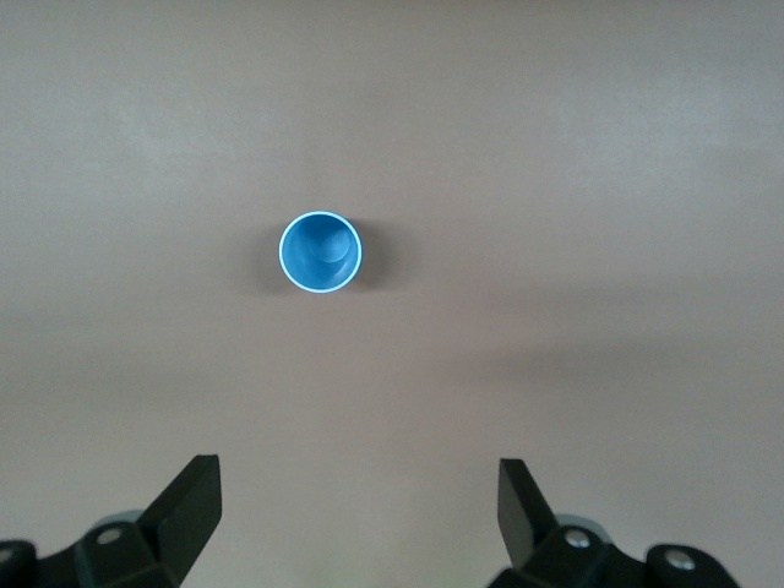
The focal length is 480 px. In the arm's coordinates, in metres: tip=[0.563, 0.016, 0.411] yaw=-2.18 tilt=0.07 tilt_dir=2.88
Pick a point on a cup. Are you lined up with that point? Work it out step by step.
Cup: at (320, 250)
Going straight down, the gripper lands at: (374, 284)
Error right in the image ≈ -0.063 m
Error up in the image ≈ 0.043 m
Image right, in the arm's axes = (cos(yaw), sin(yaw)) = (cos(-2.18), sin(-2.18)) = (-0.572, -0.820)
Image up, in the arm's axes = (-sin(yaw), cos(yaw)) = (0.820, -0.572)
Move = error right × image right + error up × image up = -0.063 × (-0.572, -0.820) + 0.043 × (0.820, -0.572) = (0.071, 0.027) m
Goal = tip + move = (0.563, 0.016) + (0.071, 0.027) = (0.634, 0.043) m
Distance to move = √(0.071² + 0.027²) = 0.076 m
Lined up (within 0.02 m)? 0.076 ≥ 0.02, so no
